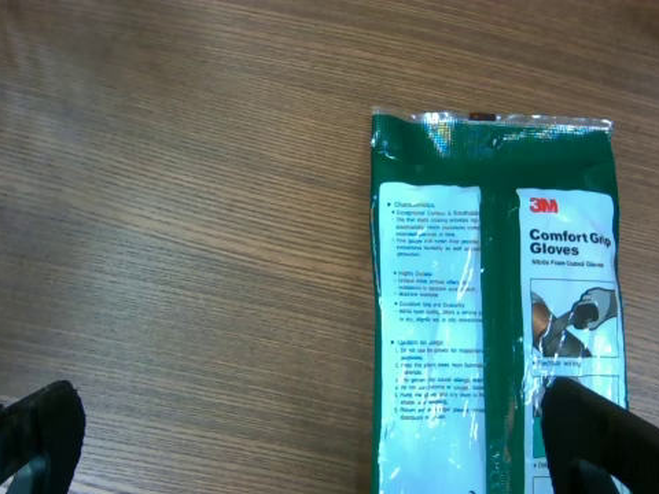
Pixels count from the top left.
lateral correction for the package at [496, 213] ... right 9.3 cm
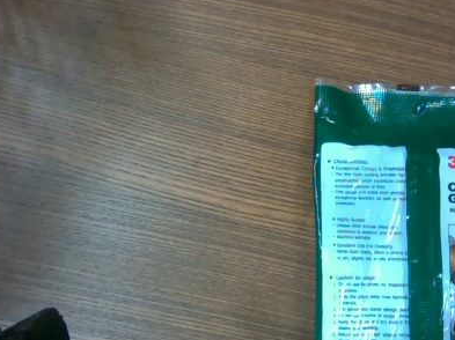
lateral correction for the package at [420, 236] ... right 9.3 cm
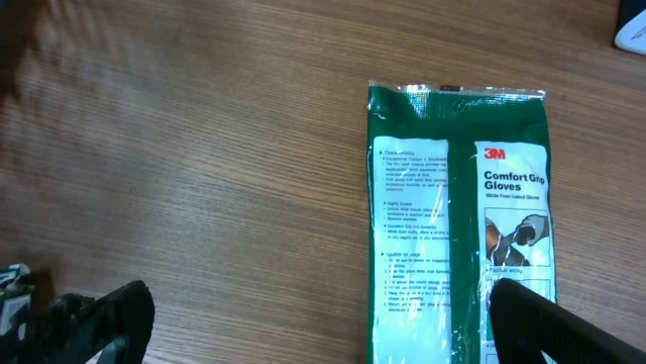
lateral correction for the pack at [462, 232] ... right 9.5 cm
